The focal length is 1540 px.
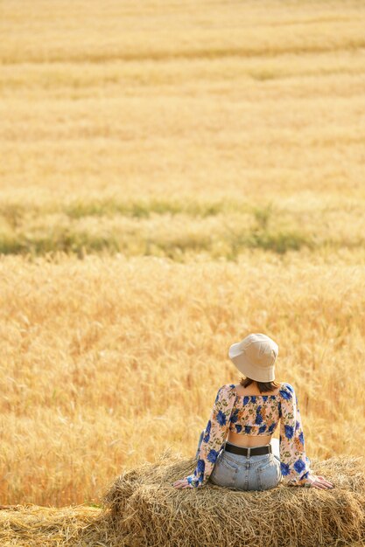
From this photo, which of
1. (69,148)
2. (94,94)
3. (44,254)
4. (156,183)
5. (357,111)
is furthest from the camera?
(94,94)

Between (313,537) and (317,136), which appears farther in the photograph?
(317,136)

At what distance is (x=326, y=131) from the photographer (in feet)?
131

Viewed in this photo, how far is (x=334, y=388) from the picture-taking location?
1129 centimetres

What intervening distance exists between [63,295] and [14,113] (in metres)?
32.0

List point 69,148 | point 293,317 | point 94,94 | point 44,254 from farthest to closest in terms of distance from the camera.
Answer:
1. point 94,94
2. point 69,148
3. point 44,254
4. point 293,317

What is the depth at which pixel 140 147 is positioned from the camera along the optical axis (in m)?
37.9

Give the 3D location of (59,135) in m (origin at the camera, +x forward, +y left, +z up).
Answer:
(41.22, 3.31, 3.70)

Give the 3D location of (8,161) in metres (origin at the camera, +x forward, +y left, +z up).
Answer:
(34.75, 3.94, 2.54)

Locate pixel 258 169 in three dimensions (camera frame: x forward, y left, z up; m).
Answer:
(32.53, -1.61, 2.19)

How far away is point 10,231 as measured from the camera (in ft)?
78.8

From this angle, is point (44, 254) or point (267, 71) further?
point (267, 71)

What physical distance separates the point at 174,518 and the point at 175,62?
60.2 m

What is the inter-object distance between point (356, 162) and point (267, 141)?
232 inches

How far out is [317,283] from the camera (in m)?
15.6

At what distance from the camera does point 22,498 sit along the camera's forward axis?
8.98 metres

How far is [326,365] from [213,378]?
89cm

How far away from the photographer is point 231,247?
22250 mm

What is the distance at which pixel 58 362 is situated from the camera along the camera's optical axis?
12172 millimetres

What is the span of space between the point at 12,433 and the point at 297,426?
9.04 feet

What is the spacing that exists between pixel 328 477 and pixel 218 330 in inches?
245

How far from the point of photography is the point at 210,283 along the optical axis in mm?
15930

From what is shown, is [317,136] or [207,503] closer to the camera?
[207,503]
